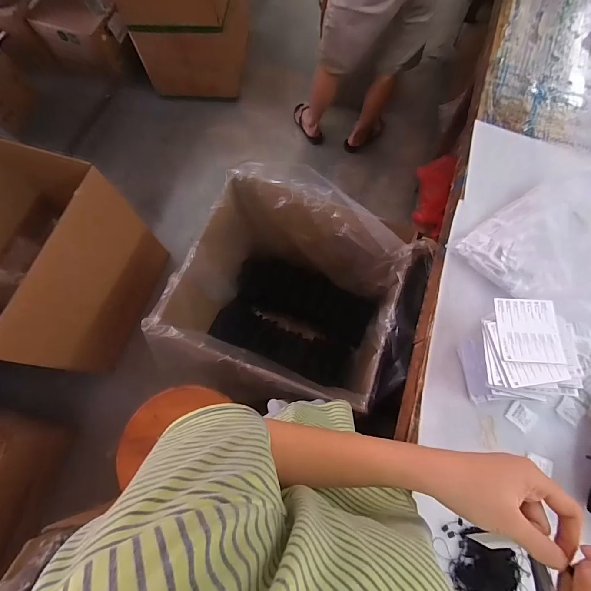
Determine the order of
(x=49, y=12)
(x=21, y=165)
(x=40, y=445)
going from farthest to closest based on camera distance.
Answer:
(x=49, y=12) > (x=40, y=445) > (x=21, y=165)

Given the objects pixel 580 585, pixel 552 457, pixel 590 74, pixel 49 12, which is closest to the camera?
pixel 580 585

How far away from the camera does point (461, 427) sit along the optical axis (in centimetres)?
58.9

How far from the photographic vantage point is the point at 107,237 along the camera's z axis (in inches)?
45.34

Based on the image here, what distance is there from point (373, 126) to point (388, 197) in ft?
1.16

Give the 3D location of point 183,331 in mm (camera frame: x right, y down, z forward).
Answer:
(-288, 92, 863)

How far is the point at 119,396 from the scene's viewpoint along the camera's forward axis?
4.170 ft

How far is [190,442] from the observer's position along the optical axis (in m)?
0.23

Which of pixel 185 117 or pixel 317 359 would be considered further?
pixel 185 117

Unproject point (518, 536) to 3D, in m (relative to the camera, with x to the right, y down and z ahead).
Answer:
(0.170, 0.184, 0.255)

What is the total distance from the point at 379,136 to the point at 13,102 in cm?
191.3

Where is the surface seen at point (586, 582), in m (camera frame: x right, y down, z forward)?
(0.216, 0.213, 0.249)

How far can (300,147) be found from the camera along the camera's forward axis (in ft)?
5.70

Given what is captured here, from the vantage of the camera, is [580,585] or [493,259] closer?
[580,585]

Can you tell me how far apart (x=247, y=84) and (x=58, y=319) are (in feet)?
4.98

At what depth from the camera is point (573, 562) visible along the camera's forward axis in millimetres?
254

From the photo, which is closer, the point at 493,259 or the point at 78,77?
the point at 493,259

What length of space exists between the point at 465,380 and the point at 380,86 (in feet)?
4.12

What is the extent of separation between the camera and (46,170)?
1221 mm

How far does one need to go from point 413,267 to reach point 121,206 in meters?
0.99

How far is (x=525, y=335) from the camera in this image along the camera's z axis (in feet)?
1.69

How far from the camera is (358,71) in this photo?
4.405ft

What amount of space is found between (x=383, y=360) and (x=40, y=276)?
0.98 meters
